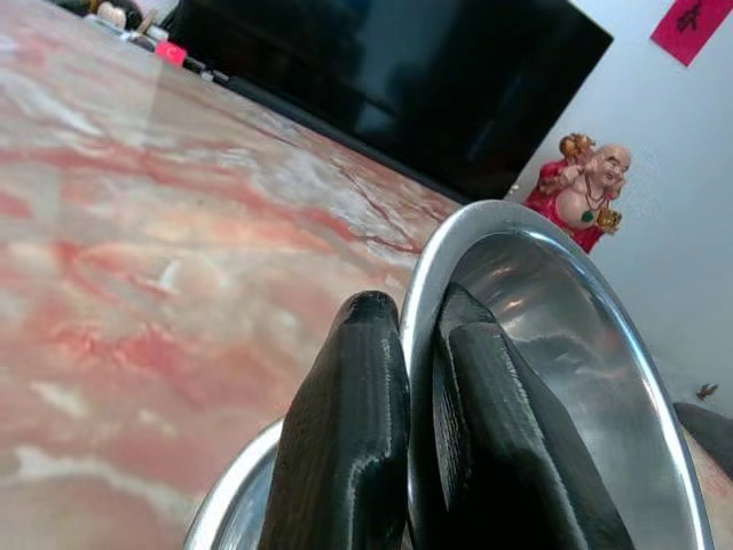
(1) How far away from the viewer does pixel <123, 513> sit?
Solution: Approx. 15.3 centimetres
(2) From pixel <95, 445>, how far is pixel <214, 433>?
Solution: Approx. 4.4 centimetres
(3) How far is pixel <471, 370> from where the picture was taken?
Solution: Approx. 6.7 centimetres
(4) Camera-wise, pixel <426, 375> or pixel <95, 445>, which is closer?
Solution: Pixel <426, 375>
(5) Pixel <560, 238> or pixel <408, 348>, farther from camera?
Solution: Pixel <560, 238>
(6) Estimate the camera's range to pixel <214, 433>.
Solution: Approx. 19.5 centimetres
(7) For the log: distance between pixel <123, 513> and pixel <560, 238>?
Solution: Approx. 17.1 centimetres
